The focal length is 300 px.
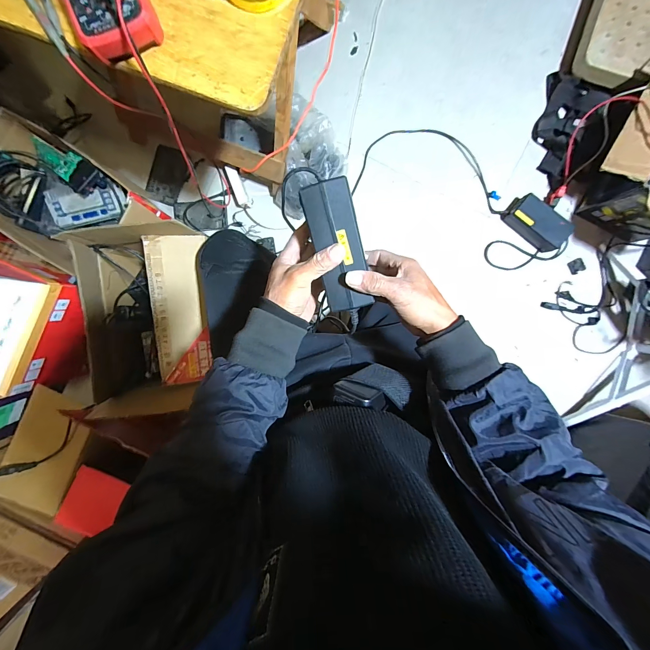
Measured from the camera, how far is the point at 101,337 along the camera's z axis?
59.8 centimetres

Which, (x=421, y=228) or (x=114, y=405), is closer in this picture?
(x=114, y=405)

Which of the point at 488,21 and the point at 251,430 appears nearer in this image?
the point at 251,430

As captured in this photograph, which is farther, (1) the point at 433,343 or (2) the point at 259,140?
(2) the point at 259,140

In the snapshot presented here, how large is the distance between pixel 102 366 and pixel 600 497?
761mm

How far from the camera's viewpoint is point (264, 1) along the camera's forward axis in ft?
1.17

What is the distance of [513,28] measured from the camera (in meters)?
0.86

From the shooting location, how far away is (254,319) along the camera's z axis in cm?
35.8

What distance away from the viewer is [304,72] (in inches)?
33.66

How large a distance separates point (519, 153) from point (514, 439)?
89.9 cm

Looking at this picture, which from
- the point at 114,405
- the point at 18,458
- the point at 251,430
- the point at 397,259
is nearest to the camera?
the point at 251,430

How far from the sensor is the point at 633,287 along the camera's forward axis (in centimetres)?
84.3

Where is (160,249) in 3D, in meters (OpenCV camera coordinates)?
(-0.329, -0.152, 0.606)

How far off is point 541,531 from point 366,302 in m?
0.26

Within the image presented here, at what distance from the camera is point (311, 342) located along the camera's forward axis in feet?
1.76

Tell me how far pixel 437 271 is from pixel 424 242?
4.04 inches

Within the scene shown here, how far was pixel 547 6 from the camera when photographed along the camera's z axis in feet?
2.77

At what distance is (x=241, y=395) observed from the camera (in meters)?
0.33

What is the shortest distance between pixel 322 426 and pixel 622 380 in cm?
100.4

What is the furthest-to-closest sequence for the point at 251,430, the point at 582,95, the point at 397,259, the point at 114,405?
the point at 582,95 > the point at 114,405 > the point at 397,259 > the point at 251,430

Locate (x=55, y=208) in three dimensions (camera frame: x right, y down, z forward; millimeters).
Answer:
(-653, -282, 734)

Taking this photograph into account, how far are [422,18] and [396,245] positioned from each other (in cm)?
61.0

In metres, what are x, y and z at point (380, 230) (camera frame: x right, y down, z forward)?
(0.179, -0.304, 0.976)
